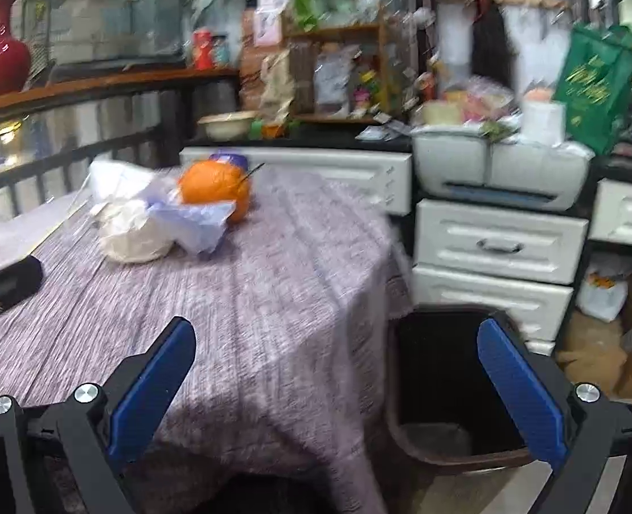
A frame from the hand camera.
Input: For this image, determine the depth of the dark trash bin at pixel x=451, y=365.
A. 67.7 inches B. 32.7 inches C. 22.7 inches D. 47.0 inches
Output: C
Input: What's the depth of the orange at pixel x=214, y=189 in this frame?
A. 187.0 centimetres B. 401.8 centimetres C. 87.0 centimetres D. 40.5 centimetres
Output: D
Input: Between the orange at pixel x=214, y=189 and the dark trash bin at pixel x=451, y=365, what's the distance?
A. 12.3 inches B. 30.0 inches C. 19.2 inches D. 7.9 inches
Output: C
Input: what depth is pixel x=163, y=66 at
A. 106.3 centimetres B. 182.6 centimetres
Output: A
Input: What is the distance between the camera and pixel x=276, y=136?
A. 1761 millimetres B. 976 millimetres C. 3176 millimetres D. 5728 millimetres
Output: B
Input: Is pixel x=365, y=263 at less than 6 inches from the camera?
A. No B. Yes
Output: A
